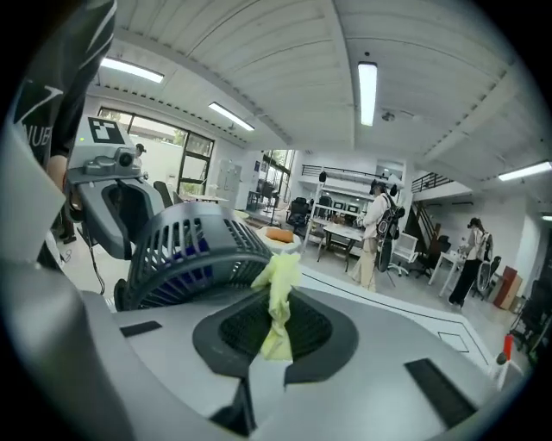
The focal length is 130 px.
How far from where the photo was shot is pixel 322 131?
2776mm

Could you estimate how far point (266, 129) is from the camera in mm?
3121

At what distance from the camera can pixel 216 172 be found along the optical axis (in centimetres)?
372.3

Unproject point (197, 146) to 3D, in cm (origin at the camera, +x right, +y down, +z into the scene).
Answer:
(-263.5, -242.9, 347.2)

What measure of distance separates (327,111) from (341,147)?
50.70 inches

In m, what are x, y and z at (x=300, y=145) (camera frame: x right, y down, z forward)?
(0.666, -2.340, 3.608)

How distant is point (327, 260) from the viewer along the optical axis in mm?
2417

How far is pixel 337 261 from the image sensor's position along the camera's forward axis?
96.93 inches

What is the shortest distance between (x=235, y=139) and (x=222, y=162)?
119.9 centimetres

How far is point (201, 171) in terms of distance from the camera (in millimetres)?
3937

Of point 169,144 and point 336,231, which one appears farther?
point 169,144

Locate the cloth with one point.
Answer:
(278, 297)

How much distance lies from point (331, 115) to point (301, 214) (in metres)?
2.463

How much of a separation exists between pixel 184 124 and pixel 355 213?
5166 mm

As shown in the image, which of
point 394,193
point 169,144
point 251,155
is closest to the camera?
point 394,193

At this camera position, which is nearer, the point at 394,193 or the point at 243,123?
the point at 394,193

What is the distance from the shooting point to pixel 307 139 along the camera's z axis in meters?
3.381

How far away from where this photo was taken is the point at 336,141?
3065 mm
